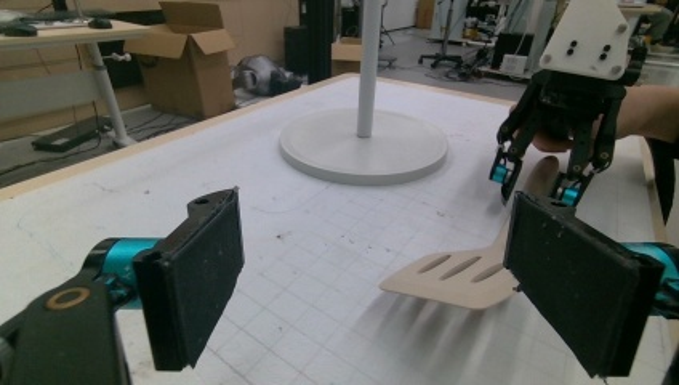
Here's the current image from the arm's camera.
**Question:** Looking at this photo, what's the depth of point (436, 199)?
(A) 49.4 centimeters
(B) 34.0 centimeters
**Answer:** B

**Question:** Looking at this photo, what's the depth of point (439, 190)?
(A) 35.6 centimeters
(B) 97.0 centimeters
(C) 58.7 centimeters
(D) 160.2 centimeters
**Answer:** A

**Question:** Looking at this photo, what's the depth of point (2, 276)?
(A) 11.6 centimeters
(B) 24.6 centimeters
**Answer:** B

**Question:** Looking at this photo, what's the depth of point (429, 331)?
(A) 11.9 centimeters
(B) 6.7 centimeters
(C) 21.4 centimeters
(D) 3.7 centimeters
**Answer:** C

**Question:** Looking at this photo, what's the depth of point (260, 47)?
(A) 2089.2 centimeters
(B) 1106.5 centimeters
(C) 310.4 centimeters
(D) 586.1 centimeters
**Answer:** C

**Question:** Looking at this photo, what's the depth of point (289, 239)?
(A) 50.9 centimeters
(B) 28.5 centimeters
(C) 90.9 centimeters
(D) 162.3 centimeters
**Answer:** B

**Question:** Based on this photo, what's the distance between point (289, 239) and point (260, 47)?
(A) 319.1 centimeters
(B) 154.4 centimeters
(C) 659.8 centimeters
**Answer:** A

